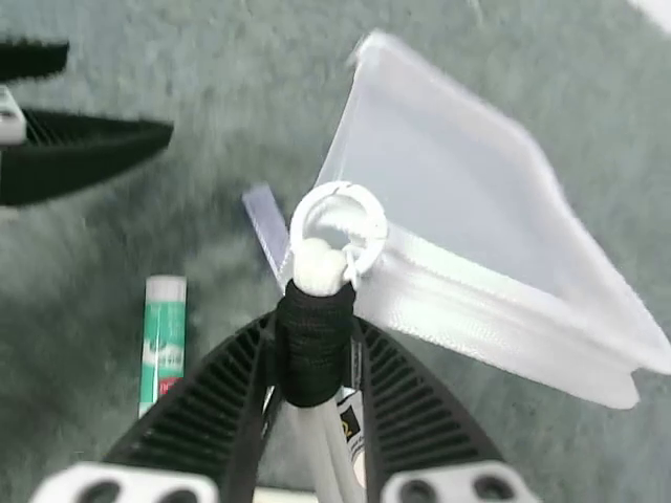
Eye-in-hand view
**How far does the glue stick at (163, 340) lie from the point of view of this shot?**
0.227 m

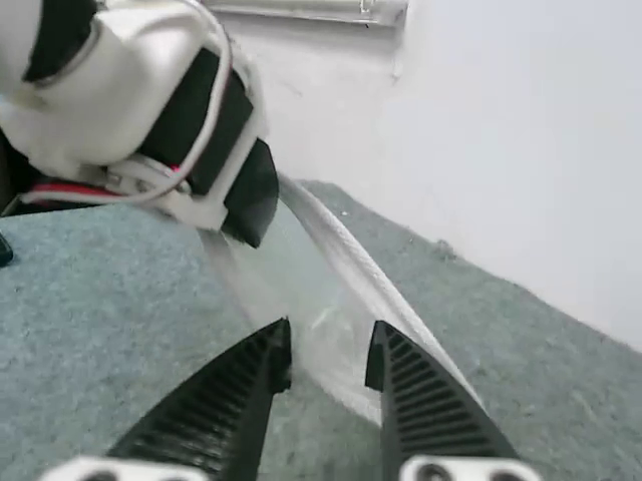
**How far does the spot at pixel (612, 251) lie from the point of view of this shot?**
0.422 m

